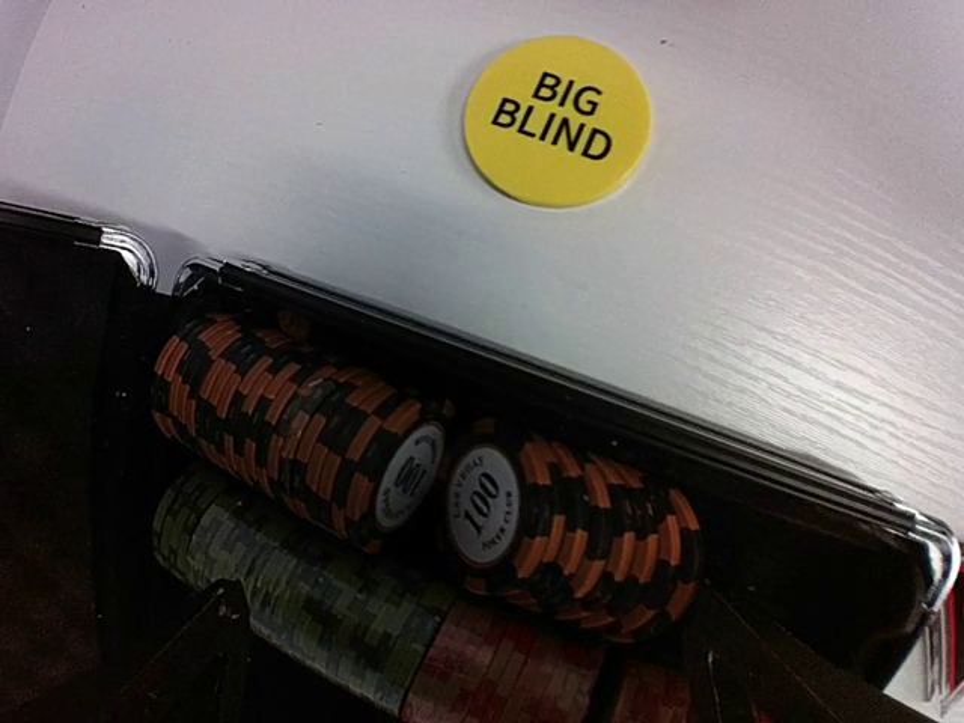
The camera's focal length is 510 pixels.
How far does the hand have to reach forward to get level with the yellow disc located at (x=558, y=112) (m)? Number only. 0.077
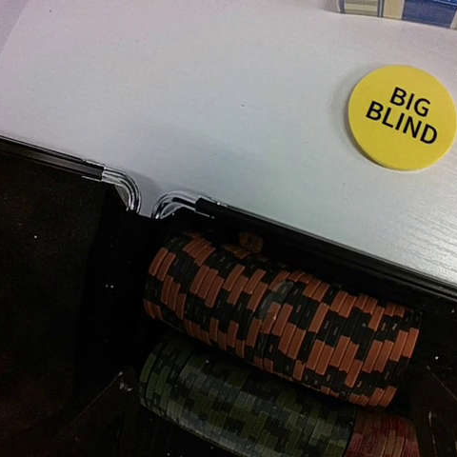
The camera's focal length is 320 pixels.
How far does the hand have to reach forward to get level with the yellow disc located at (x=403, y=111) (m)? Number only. 0.076
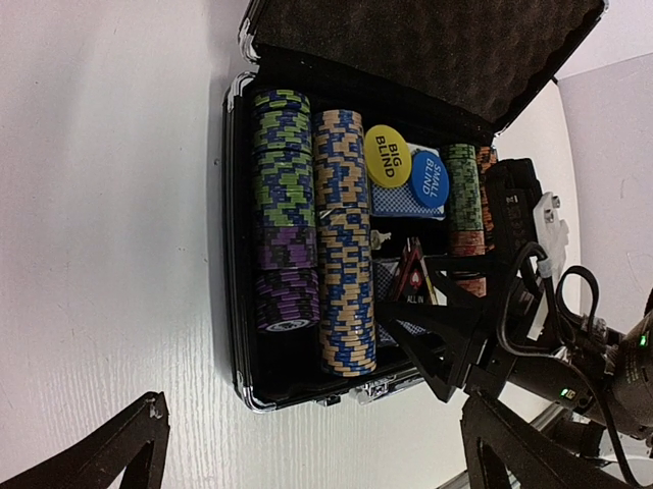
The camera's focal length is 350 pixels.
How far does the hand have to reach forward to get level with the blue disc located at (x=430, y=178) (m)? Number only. 0.213
